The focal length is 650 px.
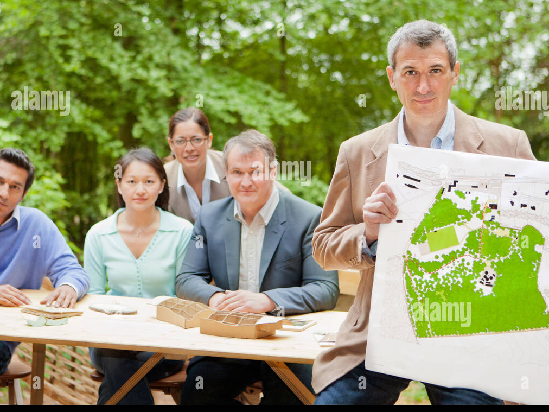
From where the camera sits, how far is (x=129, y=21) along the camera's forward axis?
7.21 m

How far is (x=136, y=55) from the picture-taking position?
24.4 ft

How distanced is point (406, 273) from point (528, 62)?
11908 mm

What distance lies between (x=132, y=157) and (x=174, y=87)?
322cm

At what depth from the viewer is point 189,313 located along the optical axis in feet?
10.9

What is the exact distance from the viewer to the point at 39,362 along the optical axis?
4.12 meters

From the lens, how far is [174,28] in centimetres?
800

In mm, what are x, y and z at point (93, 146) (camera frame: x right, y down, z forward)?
(-2451, -802, 8869)

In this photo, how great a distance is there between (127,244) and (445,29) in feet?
7.88

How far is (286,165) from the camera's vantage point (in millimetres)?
9125

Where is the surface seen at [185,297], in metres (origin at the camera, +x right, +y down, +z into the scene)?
(-0.50, 0.52, 3.70)

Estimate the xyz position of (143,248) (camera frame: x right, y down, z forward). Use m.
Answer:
(-0.82, 0.27, 4.11)

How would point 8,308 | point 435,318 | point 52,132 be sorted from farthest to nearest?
point 52,132 → point 8,308 → point 435,318

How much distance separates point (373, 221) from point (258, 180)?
1.33 meters

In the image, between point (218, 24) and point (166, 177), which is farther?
point (218, 24)

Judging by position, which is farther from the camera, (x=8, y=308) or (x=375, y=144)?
(x=8, y=308)

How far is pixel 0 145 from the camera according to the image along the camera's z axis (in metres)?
6.69

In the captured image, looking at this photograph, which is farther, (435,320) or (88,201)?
(88,201)

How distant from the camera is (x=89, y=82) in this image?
26.1 ft

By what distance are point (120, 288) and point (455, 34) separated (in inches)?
220

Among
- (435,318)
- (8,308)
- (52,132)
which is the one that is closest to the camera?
(435,318)

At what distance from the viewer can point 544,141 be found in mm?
14807

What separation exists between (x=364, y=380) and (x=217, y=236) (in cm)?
151
